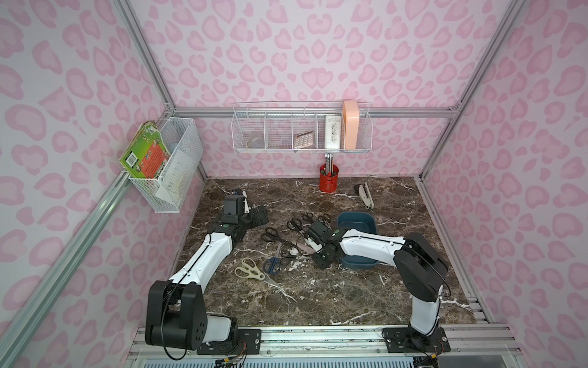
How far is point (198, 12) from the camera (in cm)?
73.5
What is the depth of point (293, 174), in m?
1.26
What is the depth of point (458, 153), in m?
1.01
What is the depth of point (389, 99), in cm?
95.6
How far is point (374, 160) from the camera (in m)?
1.20
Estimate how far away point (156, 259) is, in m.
0.89
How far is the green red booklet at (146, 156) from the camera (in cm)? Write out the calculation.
Real size ≈ 18.7 cm
Edge pixels: (130, 179), (161, 133)
Size in pixels = √((161 − 130)² + (179 − 133)²) = 55 px
Focal length ≈ 230 px
Distance = focal length × real size ÷ size in pixels = 230 × 18.7 ÷ 55 = 78.2 cm
